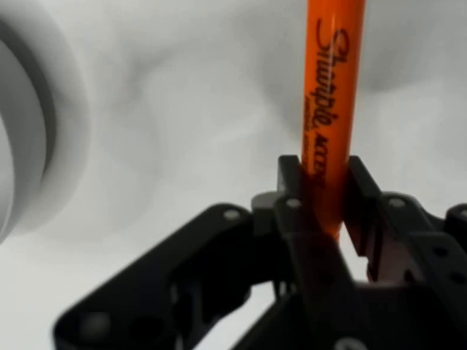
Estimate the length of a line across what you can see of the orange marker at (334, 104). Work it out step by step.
Real size ≈ 1.6 cm
Endpoints: (304, 102), (353, 106)
Size in the image = √((353 - 304)² + (106 - 102)²) = 49 px
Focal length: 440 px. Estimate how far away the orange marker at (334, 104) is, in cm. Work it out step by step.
Distance from the camera = focal length × real size / size in the image = 440 × 1.6 / 49 = 14.4 cm
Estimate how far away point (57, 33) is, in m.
0.262
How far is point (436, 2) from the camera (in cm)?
21.4
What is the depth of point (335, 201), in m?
0.156
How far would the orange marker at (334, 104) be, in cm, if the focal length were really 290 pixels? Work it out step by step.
Distance from the camera = focal length × real size / size in the image = 290 × 1.6 / 49 = 9.5 cm
